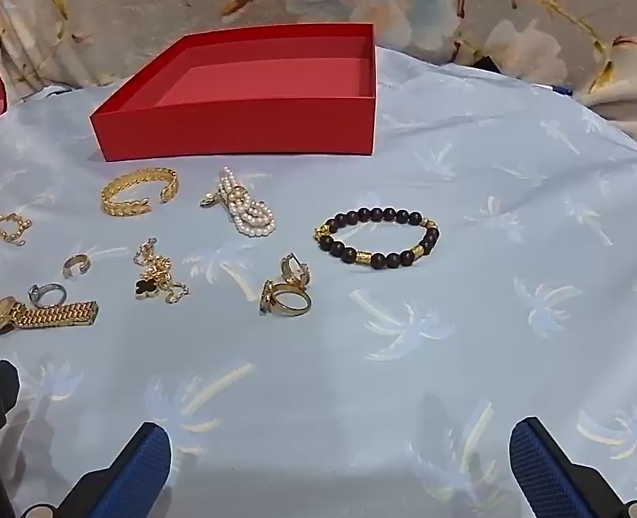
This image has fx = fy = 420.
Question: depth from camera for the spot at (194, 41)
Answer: 48.3 cm.

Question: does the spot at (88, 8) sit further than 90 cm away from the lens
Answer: No.

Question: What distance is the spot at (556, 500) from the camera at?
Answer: 7.2 cm.

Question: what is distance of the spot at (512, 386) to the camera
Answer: 15.9 cm.

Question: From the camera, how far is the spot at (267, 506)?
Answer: 12.1 cm.

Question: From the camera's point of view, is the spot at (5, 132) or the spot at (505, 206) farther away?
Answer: The spot at (5, 132).

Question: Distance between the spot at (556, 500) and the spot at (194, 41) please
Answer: 57.6 cm.

